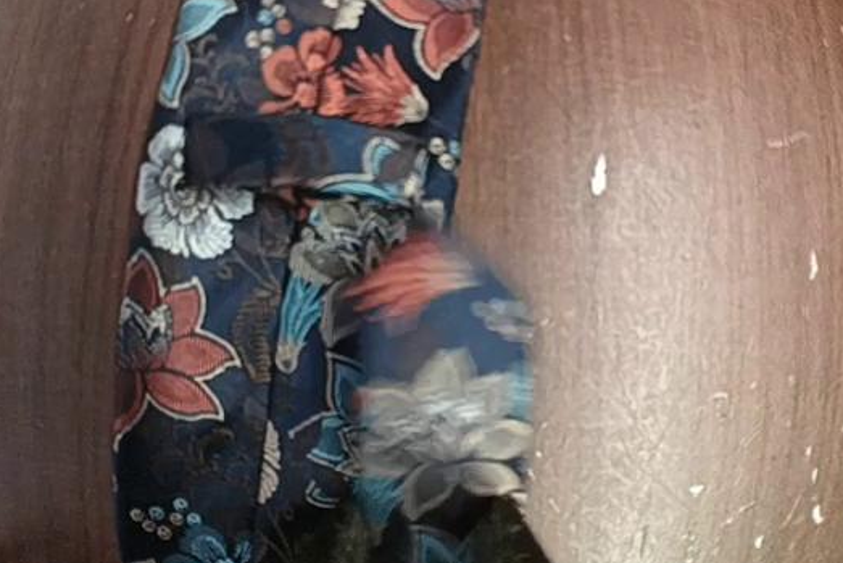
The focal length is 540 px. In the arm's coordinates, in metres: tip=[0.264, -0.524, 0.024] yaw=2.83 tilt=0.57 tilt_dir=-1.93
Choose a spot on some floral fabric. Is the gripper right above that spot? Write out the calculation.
Floral fabric: at (324, 431)
Spot straight below the gripper: (424, 523)
Gap right in the picture ≈ -0.019 m
Gap up in the picture ≈ 0.017 m
Picture right, in the arm's axes = (cos(yaw), sin(yaw)) = (cos(2.83), sin(2.83)) = (-0.952, 0.307)
Picture up, in the arm's axes = (-sin(yaw), cos(yaw)) = (-0.307, -0.952)
Move = gap right × picture right + gap up × picture up = -0.019 × (-0.952, 0.307) + 0.017 × (-0.307, -0.952) = (0.013, -0.022) m
Target = tip + move = (0.264, -0.524) + (0.013, -0.022) = (0.277, -0.546) m
Length of the move = √(0.013² + (-0.022)²) = 0.026 m
Lined up (within 0.02 m)? 0.026 ≥ 0.02, so no
